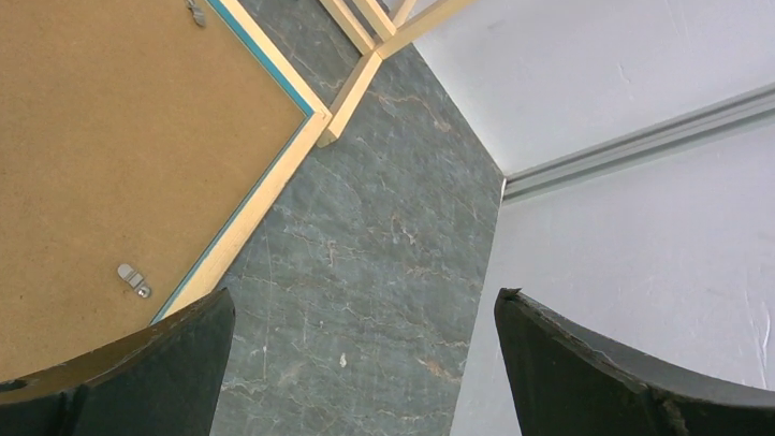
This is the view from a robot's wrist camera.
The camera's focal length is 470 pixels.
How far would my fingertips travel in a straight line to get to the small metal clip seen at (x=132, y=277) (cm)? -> around 16.9 cm
